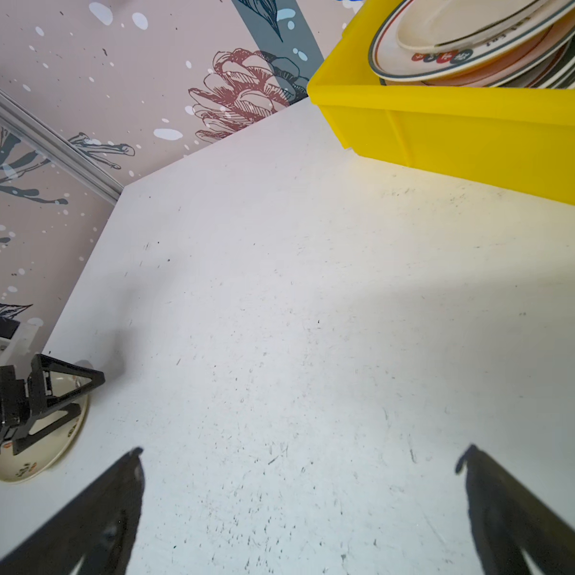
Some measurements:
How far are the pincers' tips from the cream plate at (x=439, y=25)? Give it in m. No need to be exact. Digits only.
0.37
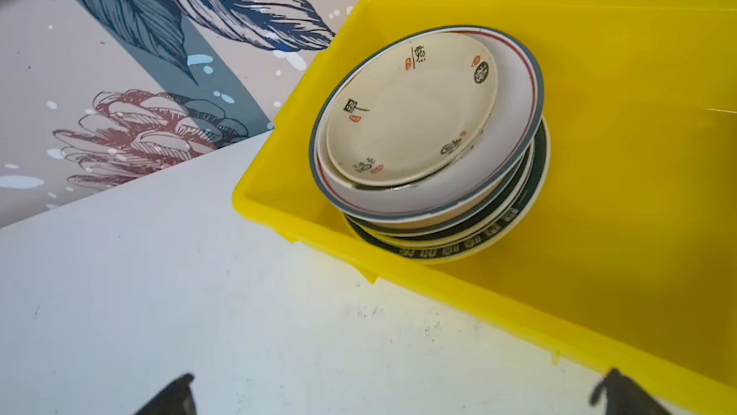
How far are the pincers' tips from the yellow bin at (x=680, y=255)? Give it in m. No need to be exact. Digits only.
0.28
